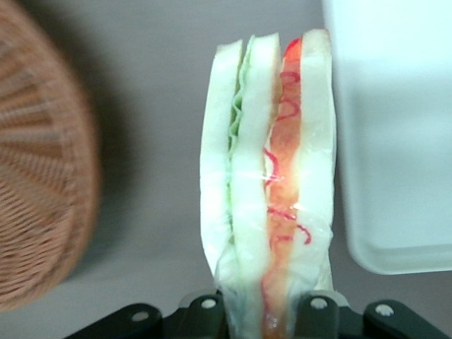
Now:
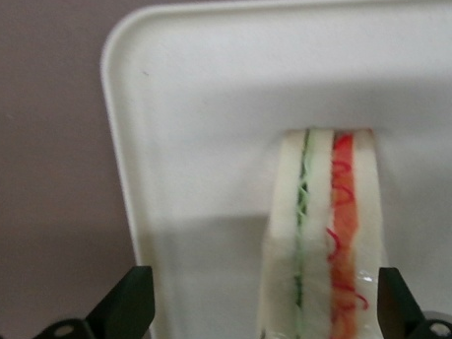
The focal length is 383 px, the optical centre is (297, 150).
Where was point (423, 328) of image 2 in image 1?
on the gripper
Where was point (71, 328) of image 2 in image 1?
on the gripper
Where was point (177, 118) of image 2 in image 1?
[374, 13]
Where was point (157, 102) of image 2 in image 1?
[359, 1]
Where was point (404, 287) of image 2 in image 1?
on the gripper
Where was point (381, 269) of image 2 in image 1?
on the gripper
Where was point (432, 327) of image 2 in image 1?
on the gripper
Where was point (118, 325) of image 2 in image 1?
on the gripper
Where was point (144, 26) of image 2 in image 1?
out of view
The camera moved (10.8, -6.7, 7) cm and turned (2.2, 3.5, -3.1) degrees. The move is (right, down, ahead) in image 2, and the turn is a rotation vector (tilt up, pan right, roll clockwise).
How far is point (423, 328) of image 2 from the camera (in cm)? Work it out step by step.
Same point in image 1: it moves with the camera, so can't triangulate
Estimated depth ≈ 10.5 cm
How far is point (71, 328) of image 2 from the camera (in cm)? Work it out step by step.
Same point in image 1: it moves with the camera, so can't triangulate
Estimated depth ≈ 10.6 cm
